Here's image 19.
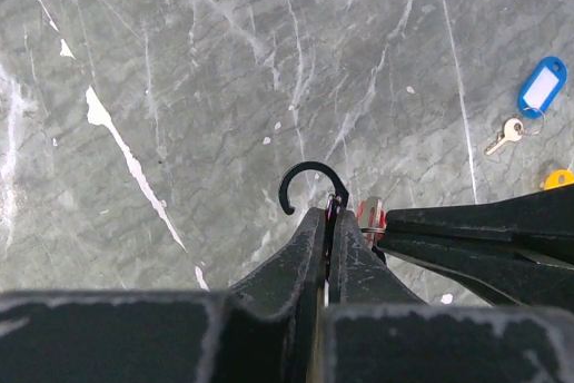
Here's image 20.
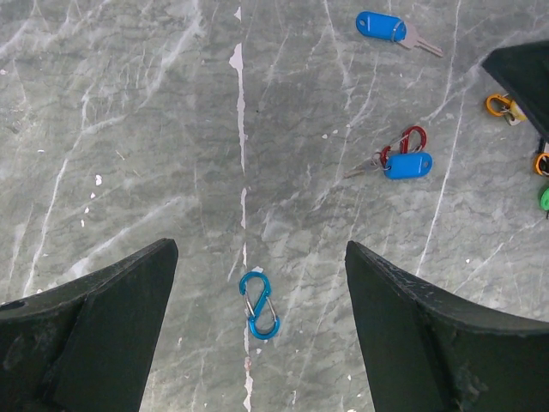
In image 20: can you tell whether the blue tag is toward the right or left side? Right
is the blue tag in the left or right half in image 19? Right
